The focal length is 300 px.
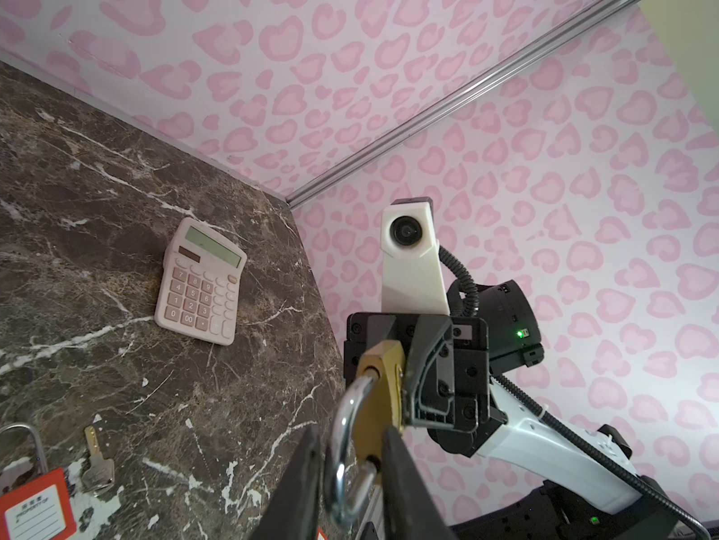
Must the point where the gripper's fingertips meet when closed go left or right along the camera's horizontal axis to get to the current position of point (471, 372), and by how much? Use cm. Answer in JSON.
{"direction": "right", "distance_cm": 8.0}

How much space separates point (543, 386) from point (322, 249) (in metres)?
0.655

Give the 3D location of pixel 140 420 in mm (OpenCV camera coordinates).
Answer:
(-223, 142, 299)

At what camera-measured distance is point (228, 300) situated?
0.451 m

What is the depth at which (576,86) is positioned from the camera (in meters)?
0.722

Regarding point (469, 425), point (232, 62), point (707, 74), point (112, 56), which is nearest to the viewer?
point (469, 425)

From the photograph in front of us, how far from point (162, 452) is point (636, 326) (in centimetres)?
89.4

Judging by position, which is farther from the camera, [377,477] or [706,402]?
[706,402]

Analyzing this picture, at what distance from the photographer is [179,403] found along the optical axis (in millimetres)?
342

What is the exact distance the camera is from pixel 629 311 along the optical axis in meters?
0.688

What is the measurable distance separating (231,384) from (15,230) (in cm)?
27.8

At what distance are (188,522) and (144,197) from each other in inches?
14.70

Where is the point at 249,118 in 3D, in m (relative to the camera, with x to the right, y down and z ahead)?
(-0.214, -0.273, 0.575)

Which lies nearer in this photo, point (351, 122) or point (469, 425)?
point (469, 425)

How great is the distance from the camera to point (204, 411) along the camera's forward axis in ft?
1.207

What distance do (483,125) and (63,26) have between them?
795 mm

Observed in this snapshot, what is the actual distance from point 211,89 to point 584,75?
811 mm

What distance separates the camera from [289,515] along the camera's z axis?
0.061 metres

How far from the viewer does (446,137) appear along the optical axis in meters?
0.805

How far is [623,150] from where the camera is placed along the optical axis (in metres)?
0.696

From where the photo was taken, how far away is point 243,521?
35.9 centimetres

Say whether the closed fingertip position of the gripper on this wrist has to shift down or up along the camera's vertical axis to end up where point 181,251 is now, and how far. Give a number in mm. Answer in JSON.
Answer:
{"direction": "up", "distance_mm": 74}

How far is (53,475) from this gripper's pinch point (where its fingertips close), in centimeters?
26.9

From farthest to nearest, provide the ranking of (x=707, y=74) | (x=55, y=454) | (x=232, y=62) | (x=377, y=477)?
(x=707, y=74), (x=232, y=62), (x=55, y=454), (x=377, y=477)

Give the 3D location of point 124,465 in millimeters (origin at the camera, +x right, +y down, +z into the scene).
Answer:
(-218, 170, 272)

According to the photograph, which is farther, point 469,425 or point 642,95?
point 642,95

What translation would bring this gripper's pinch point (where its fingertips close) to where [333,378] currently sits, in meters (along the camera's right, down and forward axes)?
(-0.058, 0.187, 0.615)
